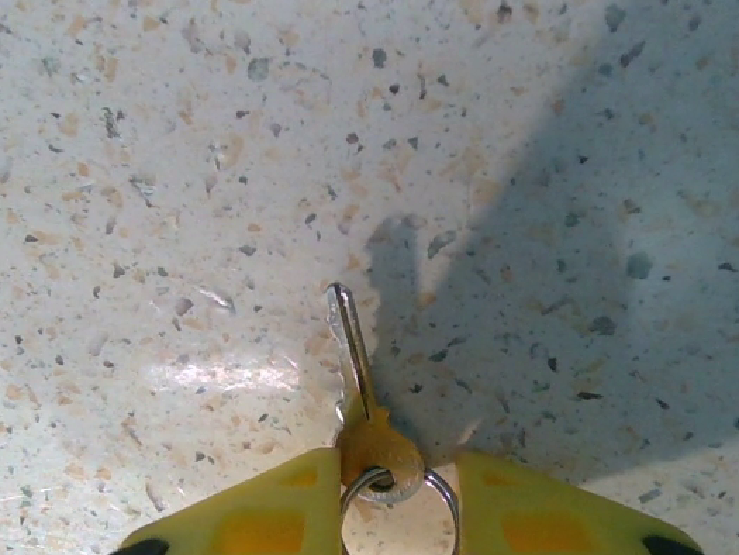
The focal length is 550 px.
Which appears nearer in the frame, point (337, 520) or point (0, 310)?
point (337, 520)

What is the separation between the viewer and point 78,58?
0.085m

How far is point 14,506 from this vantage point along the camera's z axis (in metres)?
0.113

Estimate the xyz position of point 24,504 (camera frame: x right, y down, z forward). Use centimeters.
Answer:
(-6.9, 4.6, 11.3)

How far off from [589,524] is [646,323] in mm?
30

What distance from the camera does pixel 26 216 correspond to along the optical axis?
0.310 ft

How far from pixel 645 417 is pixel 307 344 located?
5.4 cm

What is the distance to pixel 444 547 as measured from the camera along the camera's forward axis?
97 millimetres

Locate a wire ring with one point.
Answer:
(401, 531)

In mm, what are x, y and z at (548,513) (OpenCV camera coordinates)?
(23, 30, 70)

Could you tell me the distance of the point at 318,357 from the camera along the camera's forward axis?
3.58 inches

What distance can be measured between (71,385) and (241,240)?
0.148 ft

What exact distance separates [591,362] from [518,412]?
0.014 m

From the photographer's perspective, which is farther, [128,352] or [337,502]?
[128,352]

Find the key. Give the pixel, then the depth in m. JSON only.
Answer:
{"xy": [352, 354], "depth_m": 0.090}

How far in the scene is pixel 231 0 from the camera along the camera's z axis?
7.9cm

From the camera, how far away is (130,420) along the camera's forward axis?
0.335 ft

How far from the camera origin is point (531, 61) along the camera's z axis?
2.87 inches
